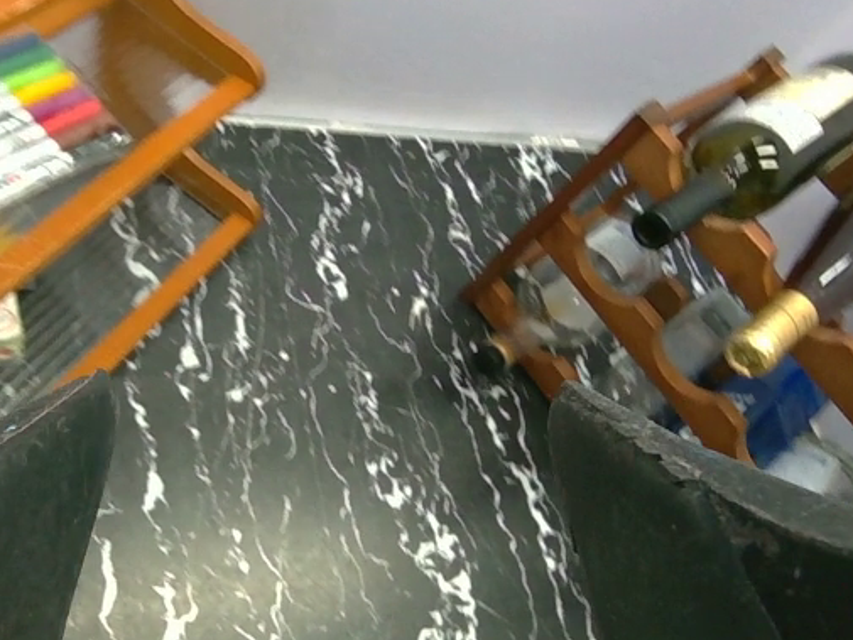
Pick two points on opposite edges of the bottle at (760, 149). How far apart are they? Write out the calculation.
Physical size ≈ 7.2 cm
Endpoints: (731, 107), (790, 192)
Apparent size = √((790 - 731)² + (192 - 107)²) = 103 px
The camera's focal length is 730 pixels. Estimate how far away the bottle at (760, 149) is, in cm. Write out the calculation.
Distance from the camera = focal length · physical size / apparent size = 730 · 7.2 / 103 = 51.0 cm
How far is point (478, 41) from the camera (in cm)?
74.8
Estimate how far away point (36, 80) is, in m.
0.455
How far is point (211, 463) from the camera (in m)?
0.550
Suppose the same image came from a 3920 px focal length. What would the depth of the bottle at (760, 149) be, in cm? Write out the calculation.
Distance from the camera = focal length · physical size / apparent size = 3920 · 7.2 / 103 = 274.0 cm
